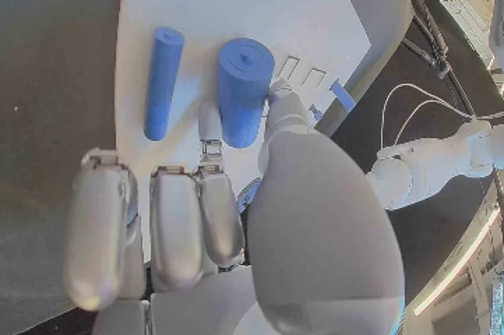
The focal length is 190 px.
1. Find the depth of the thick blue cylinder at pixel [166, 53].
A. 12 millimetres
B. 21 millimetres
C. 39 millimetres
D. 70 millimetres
D.
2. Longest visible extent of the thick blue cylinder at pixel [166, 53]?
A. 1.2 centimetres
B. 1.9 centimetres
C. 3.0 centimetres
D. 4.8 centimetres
D.
